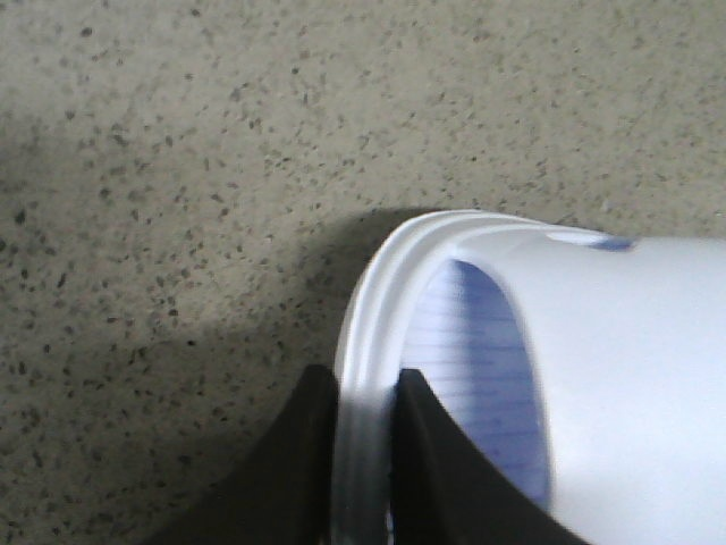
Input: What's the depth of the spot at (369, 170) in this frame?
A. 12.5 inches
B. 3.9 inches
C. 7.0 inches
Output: C
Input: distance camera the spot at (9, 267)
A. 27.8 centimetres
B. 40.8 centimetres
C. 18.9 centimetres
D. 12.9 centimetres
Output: D
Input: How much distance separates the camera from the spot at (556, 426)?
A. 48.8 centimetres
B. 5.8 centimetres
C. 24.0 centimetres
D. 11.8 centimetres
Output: D
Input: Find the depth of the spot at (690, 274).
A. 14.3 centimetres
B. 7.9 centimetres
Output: A
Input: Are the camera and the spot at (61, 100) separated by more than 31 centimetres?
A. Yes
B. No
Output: B
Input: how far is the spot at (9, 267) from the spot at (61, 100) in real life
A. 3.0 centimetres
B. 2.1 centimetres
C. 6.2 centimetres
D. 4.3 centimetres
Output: D
